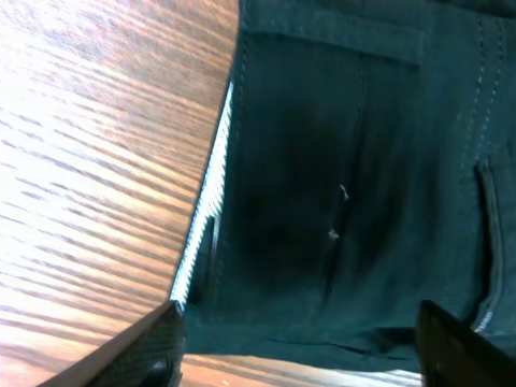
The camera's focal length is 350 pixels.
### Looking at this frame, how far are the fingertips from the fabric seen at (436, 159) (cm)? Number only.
10.9

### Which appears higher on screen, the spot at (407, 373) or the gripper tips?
the gripper tips

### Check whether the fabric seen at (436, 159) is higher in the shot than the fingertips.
yes

